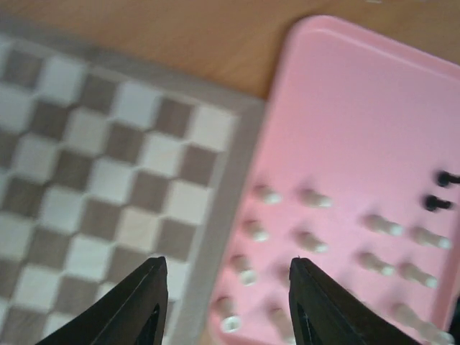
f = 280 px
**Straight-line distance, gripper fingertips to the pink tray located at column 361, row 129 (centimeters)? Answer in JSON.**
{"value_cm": 22.4}

